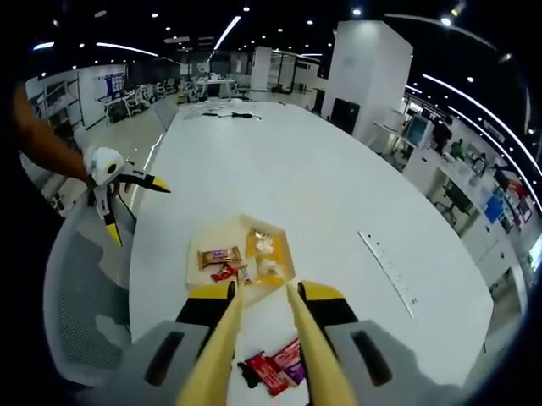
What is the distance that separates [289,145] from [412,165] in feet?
6.180

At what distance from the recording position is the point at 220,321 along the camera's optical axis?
0.203 feet

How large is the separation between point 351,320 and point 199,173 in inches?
23.32

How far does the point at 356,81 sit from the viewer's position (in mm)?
2100

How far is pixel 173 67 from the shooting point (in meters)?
4.186

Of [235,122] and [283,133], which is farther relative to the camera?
[235,122]

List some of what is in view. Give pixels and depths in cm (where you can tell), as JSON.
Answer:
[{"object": "grey mesh chair", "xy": [80, 297]}, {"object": "pale hexagonal tray", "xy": [190, 263], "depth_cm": 32.6}, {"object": "brown bar", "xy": [218, 255], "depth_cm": 32.9}, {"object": "thin strip", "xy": [384, 271], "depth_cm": 35.8}]

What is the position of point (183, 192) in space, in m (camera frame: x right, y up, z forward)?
(-0.253, 0.037, 0.488)

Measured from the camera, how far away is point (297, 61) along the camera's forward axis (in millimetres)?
4724

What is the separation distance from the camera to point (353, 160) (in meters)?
0.802

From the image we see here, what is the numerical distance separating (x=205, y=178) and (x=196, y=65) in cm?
652.5

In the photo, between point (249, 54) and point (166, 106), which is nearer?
point (166, 106)

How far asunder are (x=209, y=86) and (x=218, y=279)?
5.865 meters

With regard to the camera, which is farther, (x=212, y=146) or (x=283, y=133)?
(x=283, y=133)

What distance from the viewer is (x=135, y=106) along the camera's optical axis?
3.855 meters

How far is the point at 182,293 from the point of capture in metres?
0.280

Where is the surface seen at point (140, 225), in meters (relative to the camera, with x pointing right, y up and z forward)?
(-0.335, -0.054, 0.377)

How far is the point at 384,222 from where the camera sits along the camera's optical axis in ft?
1.605
